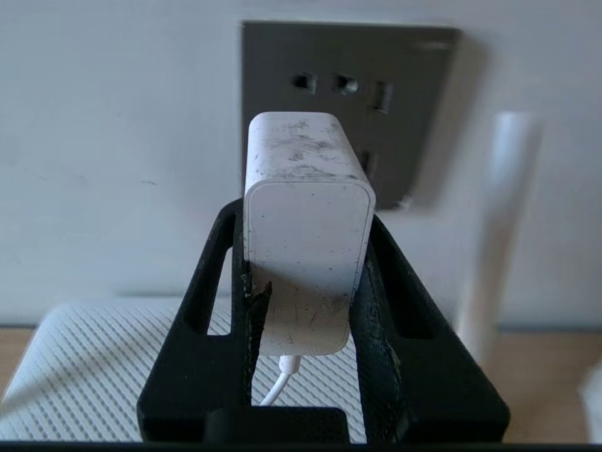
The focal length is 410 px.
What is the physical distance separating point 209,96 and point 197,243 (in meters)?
0.085

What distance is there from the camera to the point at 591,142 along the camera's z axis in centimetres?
22.3

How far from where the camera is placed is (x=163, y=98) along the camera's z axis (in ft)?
0.584

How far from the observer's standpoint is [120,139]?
0.187 m

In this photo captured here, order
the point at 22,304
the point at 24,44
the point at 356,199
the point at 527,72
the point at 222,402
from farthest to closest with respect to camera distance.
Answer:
1. the point at 22,304
2. the point at 527,72
3. the point at 24,44
4. the point at 356,199
5. the point at 222,402

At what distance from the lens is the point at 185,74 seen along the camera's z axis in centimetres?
17.3

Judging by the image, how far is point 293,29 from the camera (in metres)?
0.159

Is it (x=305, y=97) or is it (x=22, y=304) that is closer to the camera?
(x=305, y=97)

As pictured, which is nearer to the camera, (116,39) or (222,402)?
(222,402)

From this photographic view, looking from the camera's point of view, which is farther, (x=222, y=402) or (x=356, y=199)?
(x=356, y=199)

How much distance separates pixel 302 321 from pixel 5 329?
23.6cm

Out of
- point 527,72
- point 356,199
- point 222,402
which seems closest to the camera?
point 222,402

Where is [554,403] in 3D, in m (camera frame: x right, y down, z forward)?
(0.144, 0.102, 0.244)

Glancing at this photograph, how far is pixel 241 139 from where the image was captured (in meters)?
0.194

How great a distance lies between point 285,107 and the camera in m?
0.178

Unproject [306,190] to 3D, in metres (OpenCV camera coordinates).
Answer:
(0.001, -0.008, 0.090)

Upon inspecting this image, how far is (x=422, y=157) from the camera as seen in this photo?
0.200 meters

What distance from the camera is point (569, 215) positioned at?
248mm

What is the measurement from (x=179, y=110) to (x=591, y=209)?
23.6 centimetres

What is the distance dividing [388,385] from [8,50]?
0.192 meters

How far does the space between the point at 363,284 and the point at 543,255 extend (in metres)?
0.211

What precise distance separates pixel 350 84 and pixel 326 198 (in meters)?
0.100

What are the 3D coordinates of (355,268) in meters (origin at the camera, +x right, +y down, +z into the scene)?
(0.013, 0.011, 0.103)
